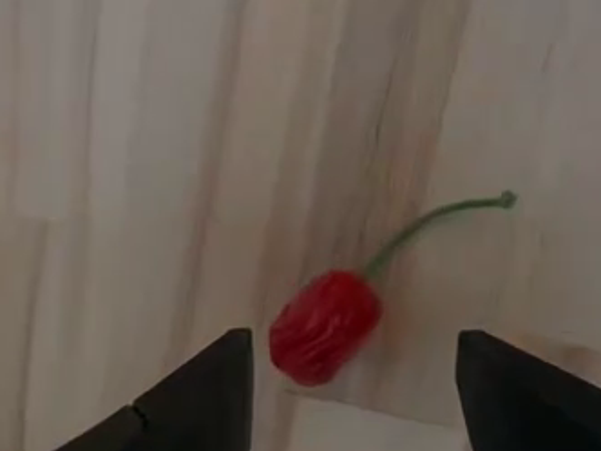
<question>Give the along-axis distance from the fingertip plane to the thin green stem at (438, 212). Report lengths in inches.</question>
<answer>1.2 in</answer>
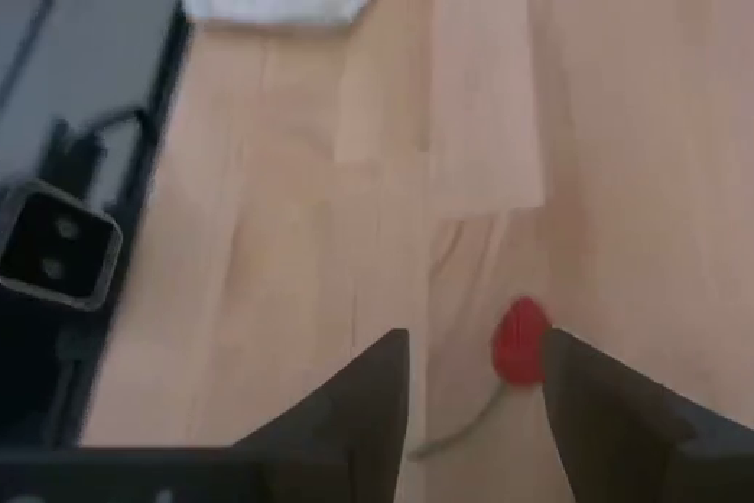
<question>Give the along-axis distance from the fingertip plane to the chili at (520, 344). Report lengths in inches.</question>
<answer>1.6 in</answer>
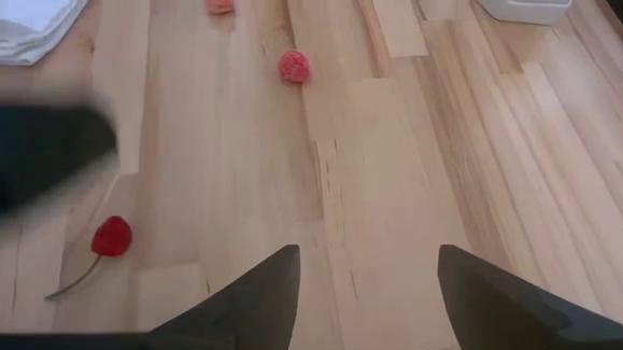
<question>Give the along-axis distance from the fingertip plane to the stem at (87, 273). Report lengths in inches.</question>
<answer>4.3 in</answer>
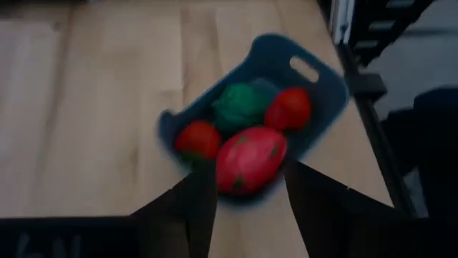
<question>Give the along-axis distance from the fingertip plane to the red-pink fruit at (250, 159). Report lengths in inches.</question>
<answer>2.4 in</answer>
